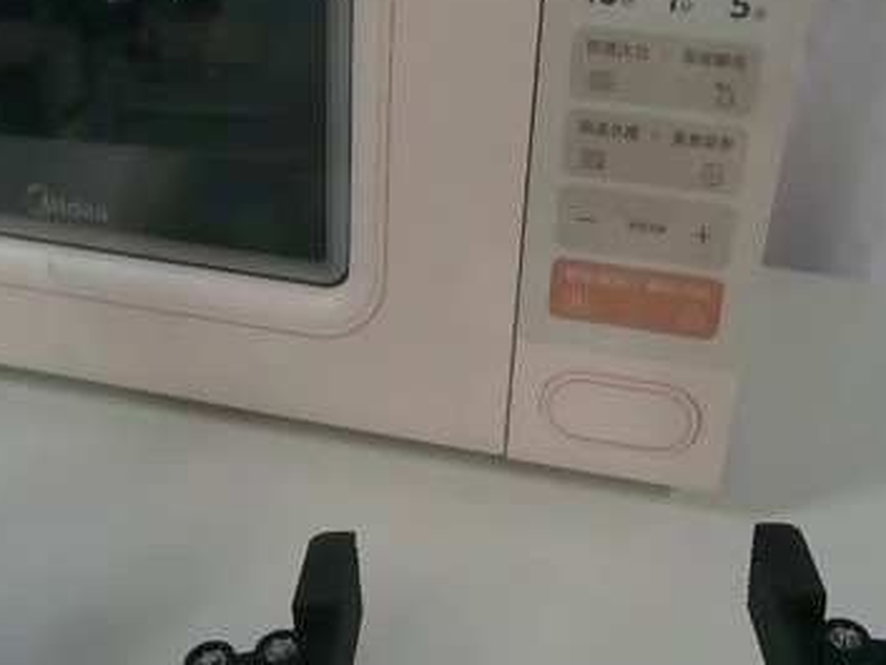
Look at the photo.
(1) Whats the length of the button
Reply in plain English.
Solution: 5.6 cm or so.
